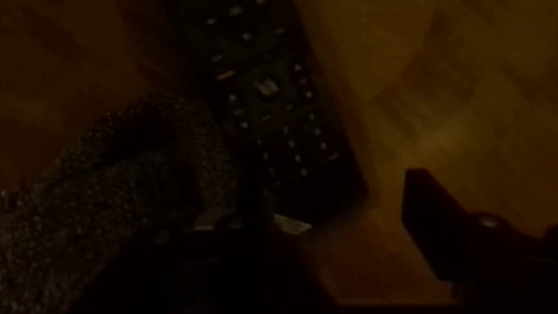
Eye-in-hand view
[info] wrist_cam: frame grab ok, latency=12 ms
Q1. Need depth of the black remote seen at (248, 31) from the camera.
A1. Close to 20.9 centimetres.

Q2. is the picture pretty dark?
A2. yes, it's very dim

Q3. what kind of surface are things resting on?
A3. they're on a brownish surface that looks like wood.

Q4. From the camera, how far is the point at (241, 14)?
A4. About 20.8 centimetres from the camera.

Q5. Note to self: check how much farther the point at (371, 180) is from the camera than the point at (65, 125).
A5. That's about 6.2 centimetres.

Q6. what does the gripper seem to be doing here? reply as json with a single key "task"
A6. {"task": "handling or reaching for one of the items in front of it"}

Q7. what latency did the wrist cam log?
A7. 12 ms

